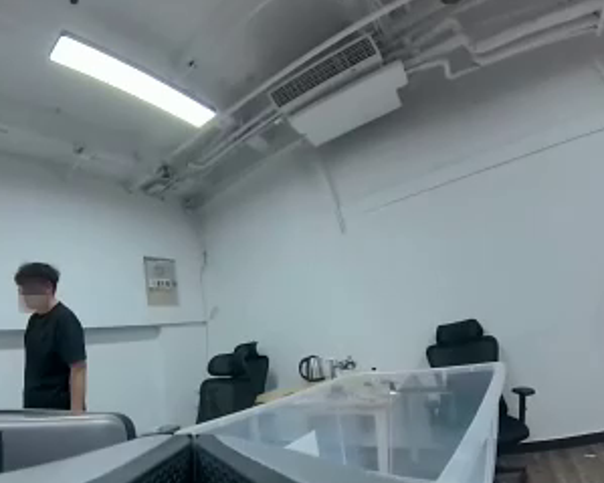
**Question:** From this vantage point, how far off is the surface at (437,397)?
(A) 21cm
(B) 75cm
(C) 143cm
(D) 39cm
**Answer:** (B) 75cm

**Question:** distance camera the surface at (152,192)
(A) 152cm
(B) 330cm
**Answer:** (B) 330cm

**Question:** From this vantage point, how far off is the surface at (13,259)?
(A) 178cm
(B) 83cm
(C) 39cm
(D) 18cm
**Answer:** (A) 178cm

**Question:** Is the surface at (63,140) at less than 100cm from the camera?
(A) No
(B) Yes
**Answer:** (A) No

**Question:** Which is nearer in depth, the surface at (95,49) or the surface at (83,77)?
(A) the surface at (95,49)
(B) the surface at (83,77)
**Answer:** (A) the surface at (95,49)

**Question:** If you stretched a string from the surface at (437,397) straight to the surface at (83,77), how long would it be?
(A) 416cm
(B) 293cm
**Answer:** (B) 293cm

**Question:** What's the depth of the surface at (394,223) in this frame?
(A) 830cm
(B) 486cm
(C) 284cm
(D) 166cm
**Answer:** (C) 284cm

**Question:** How far does the surface at (13,259) sit from the surface at (63,140)?
(A) 116cm
(B) 252cm
**Answer:** (A) 116cm

